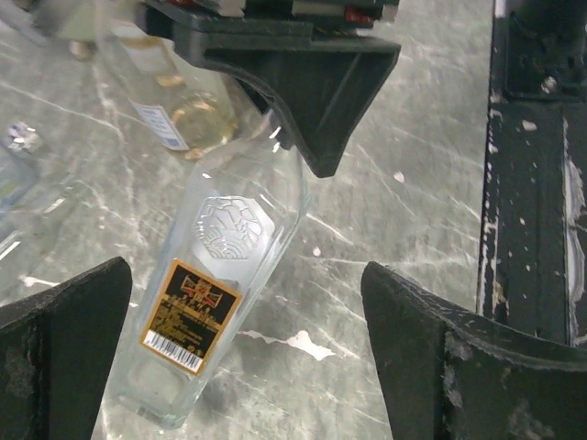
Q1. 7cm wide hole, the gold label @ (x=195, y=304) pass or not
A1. yes

